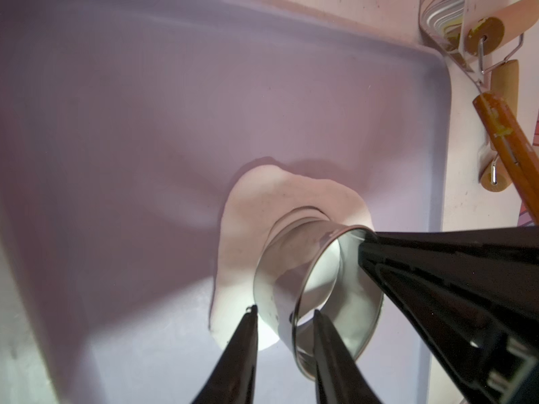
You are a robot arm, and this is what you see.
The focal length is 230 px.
between the wooden roller at pixel (484, 31) and the cup at pixel (275, 273), the one closer to the fingertips is the cup.
the dough at pixel (275, 199) is the destination; in depth from the camera, the wooden roller at pixel (484, 31) goes closer
The vertical direction in the picture that takes the dough at pixel (275, 199) to the cup at pixel (275, 273) is down.
The dough at pixel (275, 199) is placed, relative to the wooden roller at pixel (484, 31), to the left in this shot.
